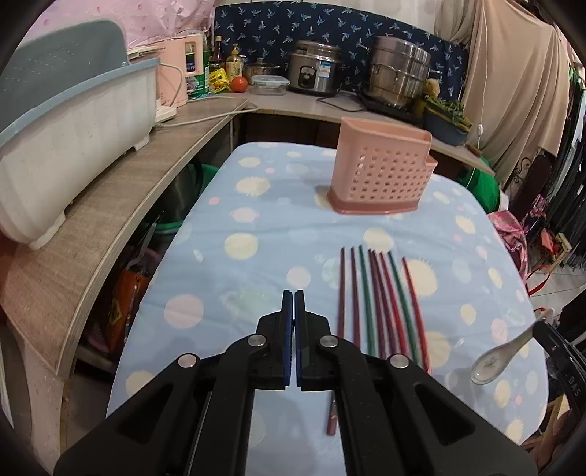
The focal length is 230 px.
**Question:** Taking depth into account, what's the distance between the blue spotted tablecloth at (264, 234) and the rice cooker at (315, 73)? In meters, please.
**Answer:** 0.829

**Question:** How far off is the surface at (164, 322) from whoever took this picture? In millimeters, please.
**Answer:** 210

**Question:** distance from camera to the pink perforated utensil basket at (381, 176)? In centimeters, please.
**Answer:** 32.2

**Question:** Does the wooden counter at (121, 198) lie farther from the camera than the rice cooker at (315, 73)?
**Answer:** no

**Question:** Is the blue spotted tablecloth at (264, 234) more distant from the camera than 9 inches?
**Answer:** yes

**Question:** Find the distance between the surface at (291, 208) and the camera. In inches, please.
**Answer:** 14.1

